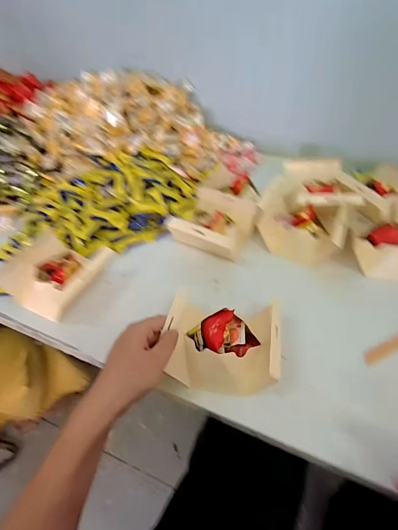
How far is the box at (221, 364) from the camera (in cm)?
44.2
